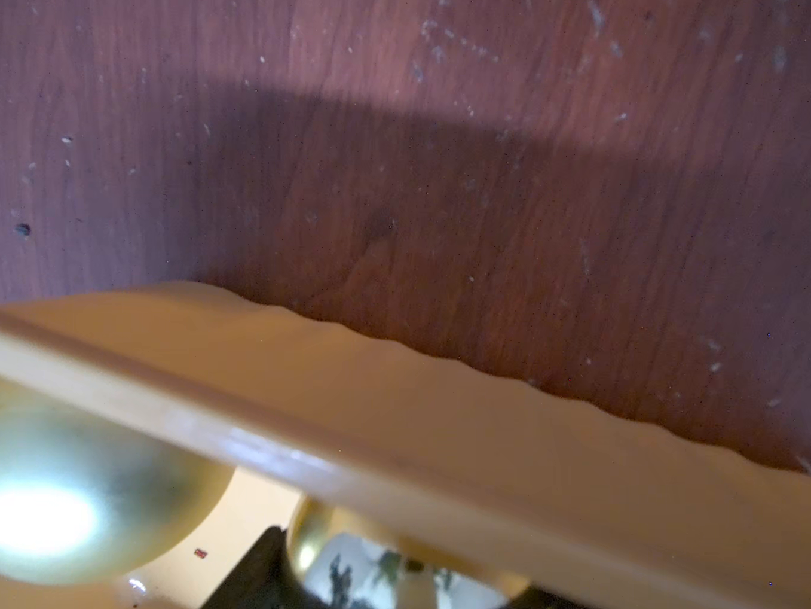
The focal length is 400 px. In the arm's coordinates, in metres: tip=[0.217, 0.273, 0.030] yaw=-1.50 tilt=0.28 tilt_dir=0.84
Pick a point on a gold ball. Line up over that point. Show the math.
Gold ball: at (49, 485)
Going straight down, the gripper lands at: (420, 551)
Offset right in the image ≈ -0.061 m
Offset up in the image ≈ 0.028 m
Image right, in the arm's axes = (cos(yaw), sin(yaw)) = (cos(-1.50), sin(-1.50)) = (0.071, -0.997)
Image up, in the arm's axes = (-sin(yaw), cos(yaw)) = (0.997, 0.071)
Move = offset right * image right + offset up * image up = -0.061 * (0.071, -0.997) + 0.028 * (0.997, 0.071) = (0.024, 0.063) m
Target = tip + move = (0.217, 0.273) + (0.024, 0.063) = (0.241, 0.336) m
Length of the move = sqrt(0.024^2 + 0.063^2) = 0.067 m
Already lined up (within 0.02 m)? 0.067 >= 0.02, so no
